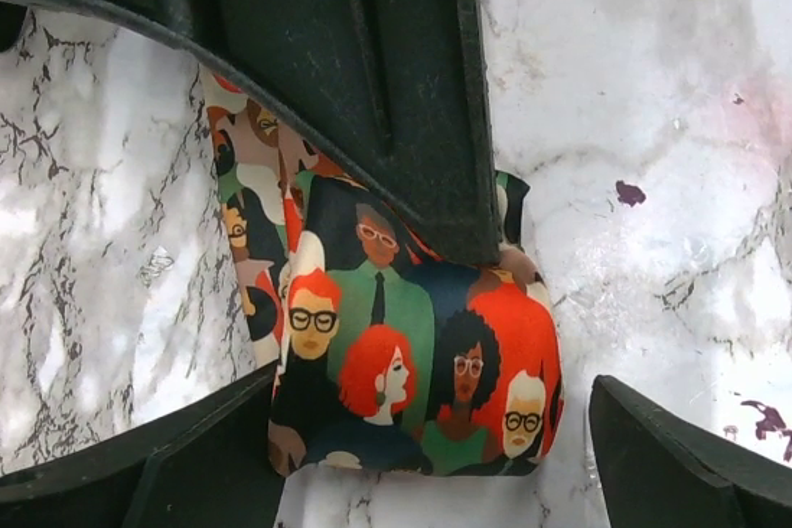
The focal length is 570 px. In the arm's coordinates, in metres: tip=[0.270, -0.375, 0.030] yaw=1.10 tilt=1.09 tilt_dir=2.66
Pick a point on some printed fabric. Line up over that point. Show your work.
Printed fabric: pixel (420, 362)
Spot straight below the gripper: (437, 391)
Offset right in the picture ≈ -0.003 m
Offset up in the picture ≈ 0.004 m
Picture right, in the arm's axes = (cos(yaw), sin(yaw)) = (cos(1.10), sin(1.10)) = (0.454, 0.891)
Picture up, in the arm's axes = (-sin(yaw), cos(yaw)) = (-0.891, 0.454)
Move = offset right × picture right + offset up × picture up = -0.003 × (0.454, 0.891) + 0.004 × (-0.891, 0.454) = (-0.005, -0.001) m
Goal = tip + move = (0.270, -0.375) + (-0.005, -0.001) = (0.265, -0.376) m
Length of the move = √((-0.005)² + (-0.001)²) = 0.005 m
Lined up to begin with (within 0.02 m)? 0.005 < 0.02, so yes
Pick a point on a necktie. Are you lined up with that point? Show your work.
Necktie: pixel (378, 309)
Spot straight below the gripper: (437, 391)
Offset right in the picture ≈ -0.012 m
Offset up in the picture ≈ 0.014 m
Picture right, in the arm's axes = (cos(yaw), sin(yaw)) = (cos(1.10), sin(1.10)) = (0.454, 0.891)
Picture up, in the arm's axes = (-sin(yaw), cos(yaw)) = (-0.891, 0.454)
Move = offset right × picture right + offset up × picture up = -0.012 × (0.454, 0.891) + 0.014 × (-0.891, 0.454) = (-0.018, -0.004) m
Goal = tip + move = (0.270, -0.375) + (-0.018, -0.004) = (0.252, -0.379) m
Length of the move = √((-0.018)² + (-0.004)²) = 0.018 m
Lined up (within 0.02 m)? 0.018 < 0.02, so yes
